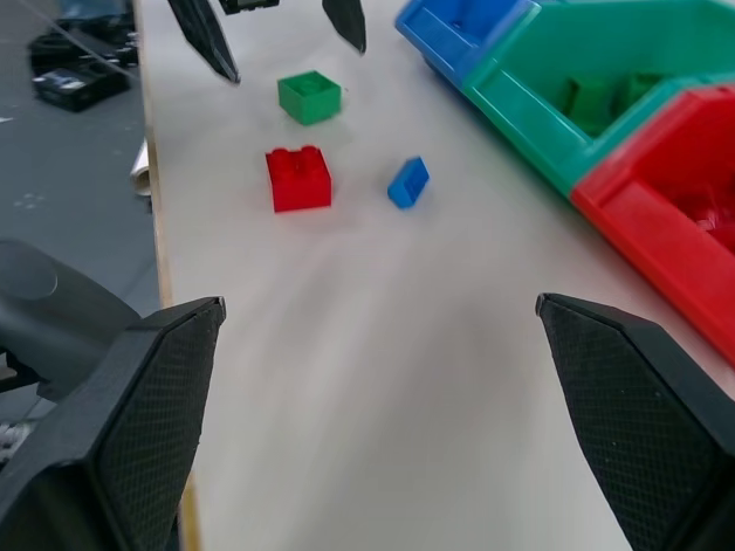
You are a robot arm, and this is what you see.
> please estimate depth for the spot at pixel (687,367)
Reply in plain English.
The picture puts the spot at pixel (687,367) at a depth of 2.7 in.
> How far back from the lens is the spot at pixel (173,166)? Reply in plain English.
From the lens, the spot at pixel (173,166) is about 10.5 in away.
> In three-dimensional space, how far apart are the spot at pixel (430,343) and the spot at pixel (687,367)? Reply in plain English.
Taking depth into account, the spot at pixel (430,343) and the spot at pixel (687,367) are 5.2 in apart.
> What's the range from the camera to the spot at pixel (297,482)? Reply in plain English.
The z-distance from the camera to the spot at pixel (297,482) is 6.0 in.
> Check: the spot at pixel (315,105) nearer than 8 in to camera? (Y/N)
N
